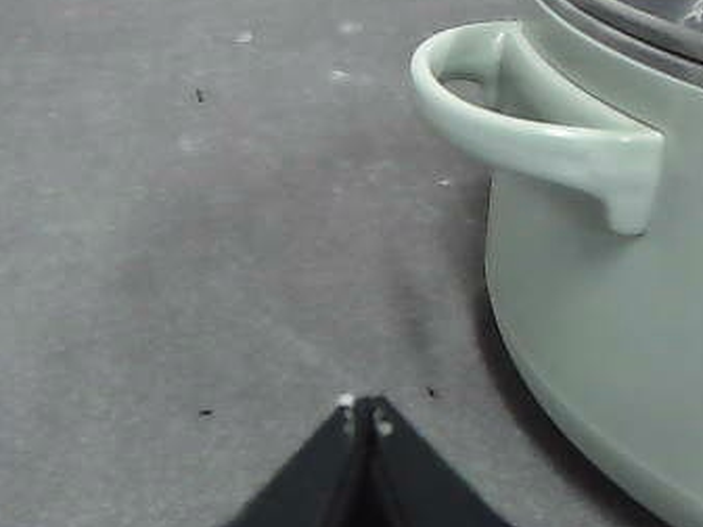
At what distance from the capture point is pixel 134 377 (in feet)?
1.063

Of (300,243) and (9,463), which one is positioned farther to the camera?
(300,243)

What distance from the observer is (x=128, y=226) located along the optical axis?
1.323 feet

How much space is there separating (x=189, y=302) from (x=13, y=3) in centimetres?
38.2

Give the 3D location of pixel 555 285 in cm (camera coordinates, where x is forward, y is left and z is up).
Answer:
(24.2, -5.2, -0.6)

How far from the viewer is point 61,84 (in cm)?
52.7

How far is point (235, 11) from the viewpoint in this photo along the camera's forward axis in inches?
24.26

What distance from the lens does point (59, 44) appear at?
1.897ft

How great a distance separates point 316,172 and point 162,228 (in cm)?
7.9

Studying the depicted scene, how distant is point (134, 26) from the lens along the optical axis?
1.971 feet

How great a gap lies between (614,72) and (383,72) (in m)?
0.334

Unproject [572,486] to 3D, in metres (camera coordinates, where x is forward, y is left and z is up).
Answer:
(0.278, -0.064, -0.065)

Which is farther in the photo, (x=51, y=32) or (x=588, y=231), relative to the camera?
(x=51, y=32)

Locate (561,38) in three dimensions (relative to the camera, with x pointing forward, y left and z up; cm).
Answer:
(22.0, -4.9, 5.3)

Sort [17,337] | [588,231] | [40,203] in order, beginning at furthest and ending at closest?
[40,203]
[17,337]
[588,231]

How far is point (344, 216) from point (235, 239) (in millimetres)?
47

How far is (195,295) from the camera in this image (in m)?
0.362

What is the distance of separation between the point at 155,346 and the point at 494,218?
13.1 centimetres

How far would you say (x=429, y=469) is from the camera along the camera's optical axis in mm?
107

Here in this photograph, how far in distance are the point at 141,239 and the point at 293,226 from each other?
0.208ft

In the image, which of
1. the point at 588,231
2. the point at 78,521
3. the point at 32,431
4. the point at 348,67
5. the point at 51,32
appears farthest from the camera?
the point at 51,32

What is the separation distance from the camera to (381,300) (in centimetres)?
35.5
